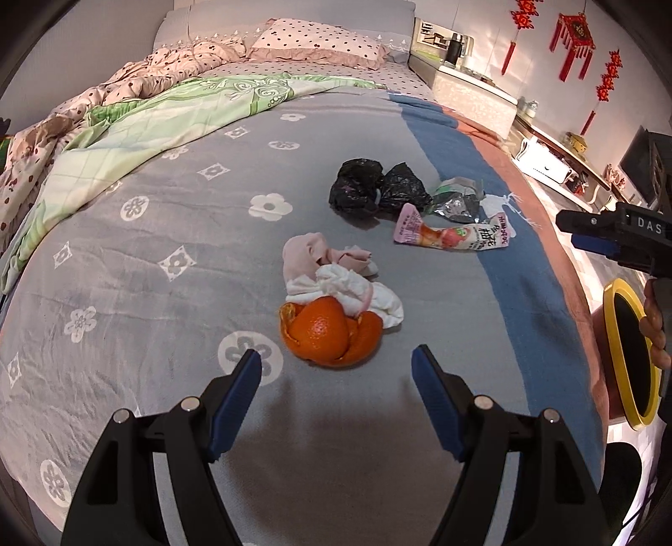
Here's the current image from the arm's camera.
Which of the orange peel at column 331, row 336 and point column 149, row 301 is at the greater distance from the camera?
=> Point column 149, row 301.
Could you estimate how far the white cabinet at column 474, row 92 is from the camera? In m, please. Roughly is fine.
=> About 0.80 m.
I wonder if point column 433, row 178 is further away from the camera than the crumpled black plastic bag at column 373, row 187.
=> Yes.
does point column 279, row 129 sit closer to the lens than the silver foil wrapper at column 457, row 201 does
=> No.
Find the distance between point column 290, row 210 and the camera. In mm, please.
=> About 262 mm.
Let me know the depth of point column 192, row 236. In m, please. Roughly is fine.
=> About 0.23 m.
